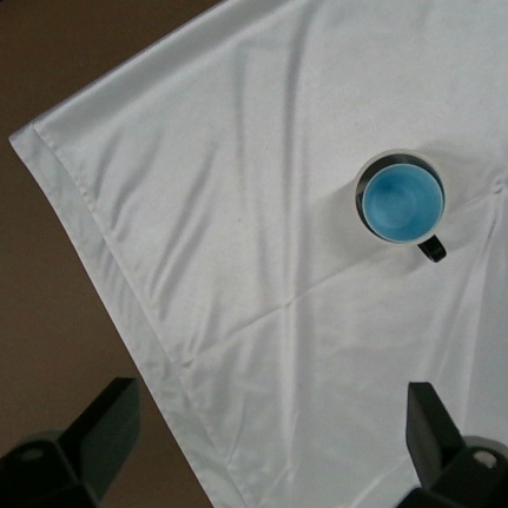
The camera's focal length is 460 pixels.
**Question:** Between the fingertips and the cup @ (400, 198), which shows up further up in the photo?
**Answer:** the cup @ (400, 198)

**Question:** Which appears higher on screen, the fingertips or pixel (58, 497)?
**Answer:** the fingertips

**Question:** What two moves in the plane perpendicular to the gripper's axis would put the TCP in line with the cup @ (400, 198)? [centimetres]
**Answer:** right: 10.3 cm and up: 6.8 cm

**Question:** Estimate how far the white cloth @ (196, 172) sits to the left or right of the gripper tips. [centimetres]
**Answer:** left: 11.8 cm

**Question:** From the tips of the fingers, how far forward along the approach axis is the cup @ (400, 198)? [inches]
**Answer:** 11.2 in

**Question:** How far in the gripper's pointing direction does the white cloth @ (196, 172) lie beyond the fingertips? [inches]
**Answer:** 15.3 in

